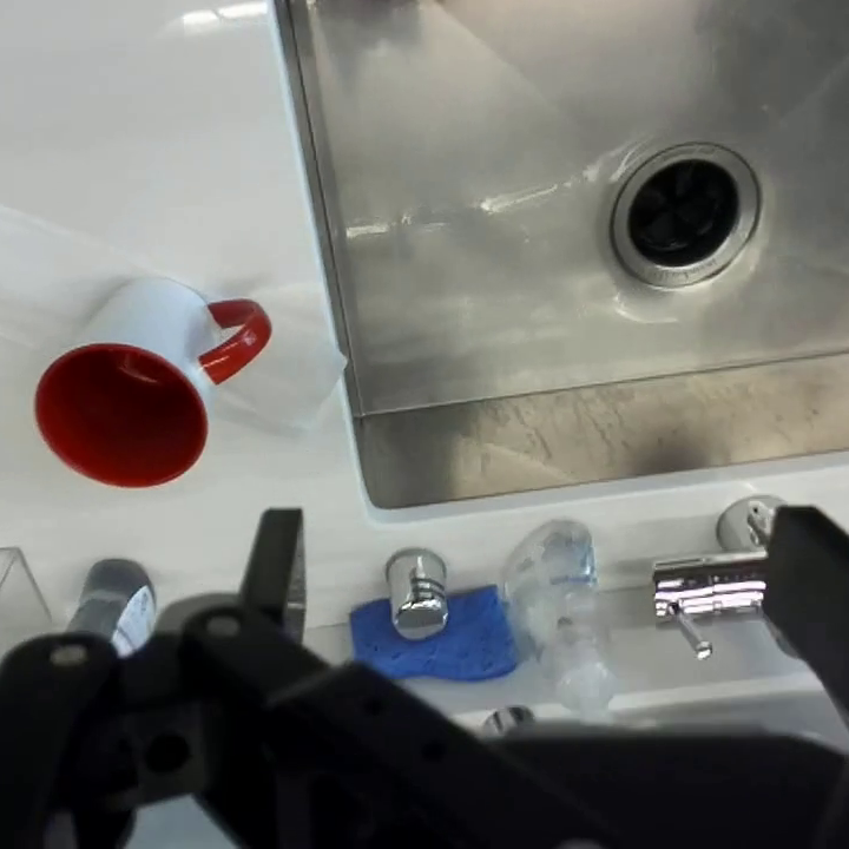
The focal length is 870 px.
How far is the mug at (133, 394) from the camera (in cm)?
51.9
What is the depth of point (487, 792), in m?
0.078
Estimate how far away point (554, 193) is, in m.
0.698
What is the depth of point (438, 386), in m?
0.781
